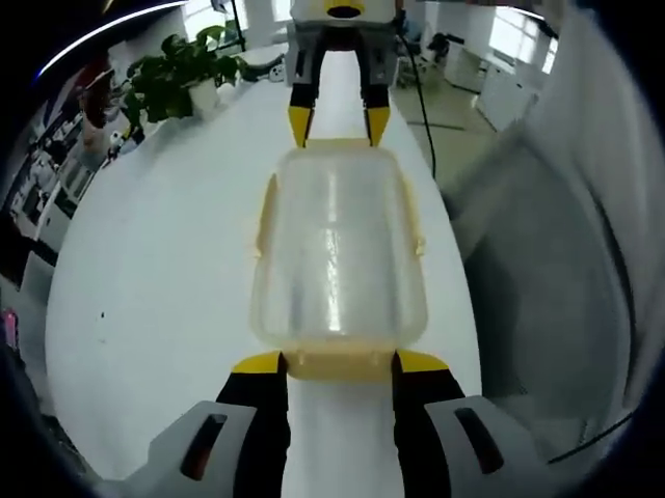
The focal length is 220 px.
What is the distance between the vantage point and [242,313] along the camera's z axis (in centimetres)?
23.0

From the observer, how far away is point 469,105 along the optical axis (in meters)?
2.064

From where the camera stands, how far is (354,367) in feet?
0.384

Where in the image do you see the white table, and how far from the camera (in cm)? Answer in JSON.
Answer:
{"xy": [156, 291], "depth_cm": 24.0}

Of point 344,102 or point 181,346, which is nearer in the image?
point 181,346

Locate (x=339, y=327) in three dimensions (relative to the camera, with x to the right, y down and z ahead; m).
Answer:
(0.001, 0.066, 0.180)

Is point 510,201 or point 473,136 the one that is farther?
point 473,136

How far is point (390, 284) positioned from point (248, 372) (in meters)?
0.143

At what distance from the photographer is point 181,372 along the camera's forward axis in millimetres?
191

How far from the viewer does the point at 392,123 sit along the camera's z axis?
394 mm

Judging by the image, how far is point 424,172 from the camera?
324 mm

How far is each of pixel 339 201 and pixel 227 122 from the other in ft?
1.422

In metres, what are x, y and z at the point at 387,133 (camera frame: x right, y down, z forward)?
(0.094, -0.226, 0.376)

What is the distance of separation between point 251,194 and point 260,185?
2.1 centimetres

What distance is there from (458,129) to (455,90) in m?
1.376

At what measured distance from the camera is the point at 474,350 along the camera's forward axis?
20.2cm

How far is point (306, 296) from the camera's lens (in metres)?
0.192

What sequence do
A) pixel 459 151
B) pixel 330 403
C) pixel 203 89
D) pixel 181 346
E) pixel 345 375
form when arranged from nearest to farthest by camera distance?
pixel 345 375
pixel 330 403
pixel 181 346
pixel 203 89
pixel 459 151
